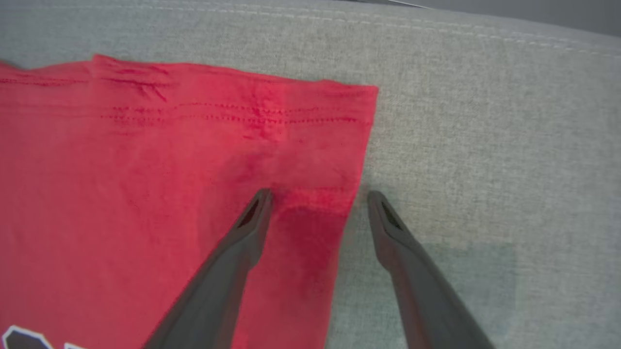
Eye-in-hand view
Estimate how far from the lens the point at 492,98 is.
The point at 492,98 is at a depth of 126 mm.
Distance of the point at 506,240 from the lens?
The point at 506,240 lies at roughly 122 mm from the camera.
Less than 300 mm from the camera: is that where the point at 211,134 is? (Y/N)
Y.
